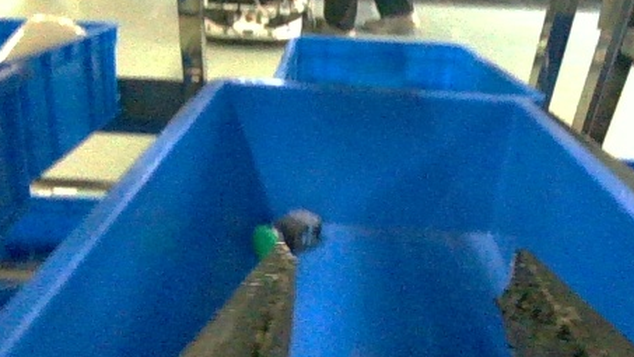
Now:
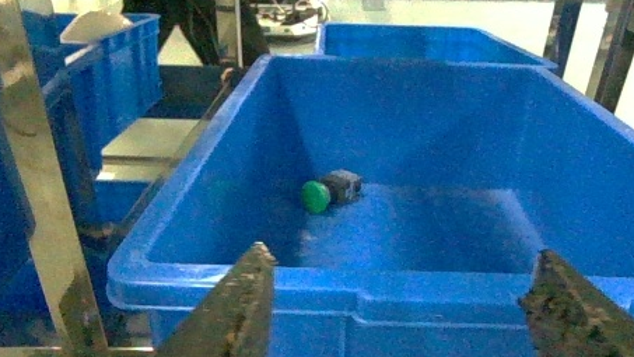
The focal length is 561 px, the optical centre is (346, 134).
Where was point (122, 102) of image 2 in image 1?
[67, 120]
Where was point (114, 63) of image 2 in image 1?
[57, 78]
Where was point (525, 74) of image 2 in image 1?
[507, 108]
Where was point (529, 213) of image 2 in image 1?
[509, 263]
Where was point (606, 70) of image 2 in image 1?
[596, 93]
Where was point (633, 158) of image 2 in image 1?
[628, 228]
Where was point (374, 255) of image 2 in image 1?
[329, 316]
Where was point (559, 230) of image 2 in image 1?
hidden
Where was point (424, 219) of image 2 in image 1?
[391, 268]
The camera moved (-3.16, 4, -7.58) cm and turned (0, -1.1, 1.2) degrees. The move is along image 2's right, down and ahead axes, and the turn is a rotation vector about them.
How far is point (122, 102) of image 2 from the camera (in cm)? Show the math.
In image 1: (67, 120)
Lens distortion: small
With the camera's turn undone = (67, 120) rotated by (0, 1.1, -1.2) degrees = (80, 126)
Disparity in x = 80 − 122 = -42 px
Pixels from centre = 80 − 346 = -266 px
Depth = (focal length × move right − pixels from centre × move ahead) ÷ disparity = (561 × (-3.16) − (-266) × (-7.58)) ÷ (-42) = (-1772.76 − 2016.28) ÷ (-42) = -3789.04 ÷ (-42) = 90.2 cm
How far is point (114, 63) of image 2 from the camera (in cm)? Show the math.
In image 1: (57, 78)
Lens distortion: small
With the camera's turn undone = (57, 78) rotated by (0, 1.1, -1.2) degrees = (69, 84)
Disparity in x = 69 − 114 = -45 px
Pixels from centre = 69 − 346 = -277 px
Depth = (focal length × move right − pixels from centre × move ahead) ÷ disparity = (561 × (-3.16) − (-277) × (-7.58)) ÷ (-45) = (-1772.76 − 2099.66) ÷ (-45) = -3872.42 ÷ (-45) = 86.1 cm
